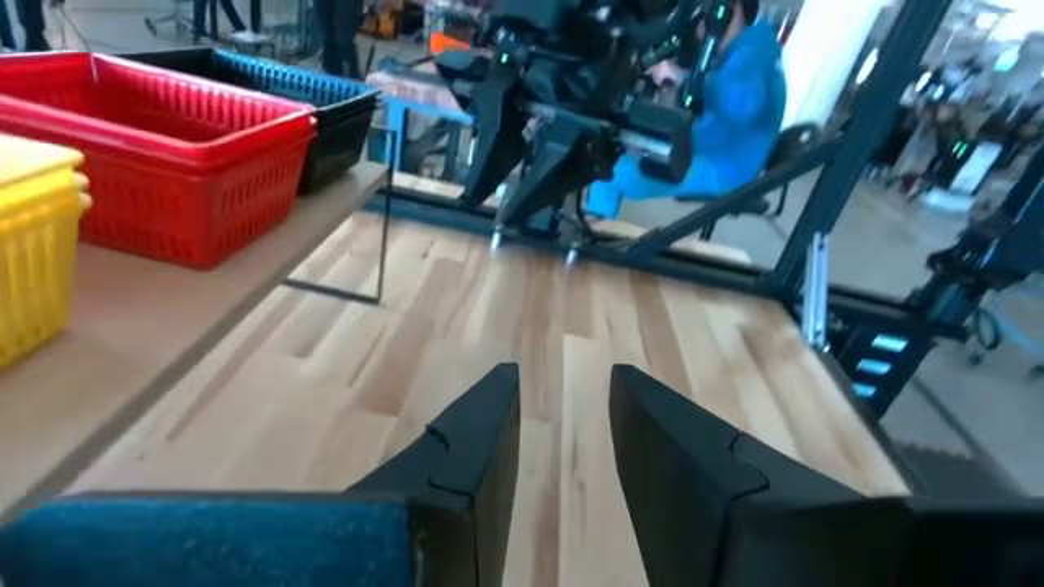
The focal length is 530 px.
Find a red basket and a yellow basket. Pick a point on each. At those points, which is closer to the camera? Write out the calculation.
Red basket: at (180, 170), depth ≈ 23.4 cm
Yellow basket: at (44, 201), depth ≈ 18.2 cm
Comparison: 18.2 < 23.4
Answer: yellow basket
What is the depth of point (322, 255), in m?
0.610
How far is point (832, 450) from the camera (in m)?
0.492
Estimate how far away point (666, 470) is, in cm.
7.6
